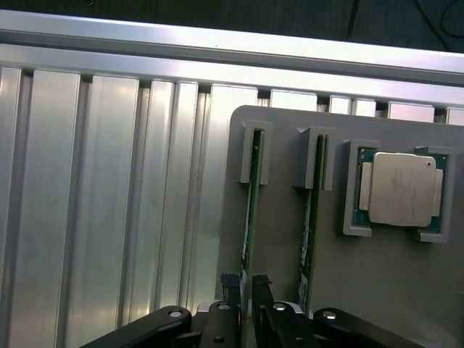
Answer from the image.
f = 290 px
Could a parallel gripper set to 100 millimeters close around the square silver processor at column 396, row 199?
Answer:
yes
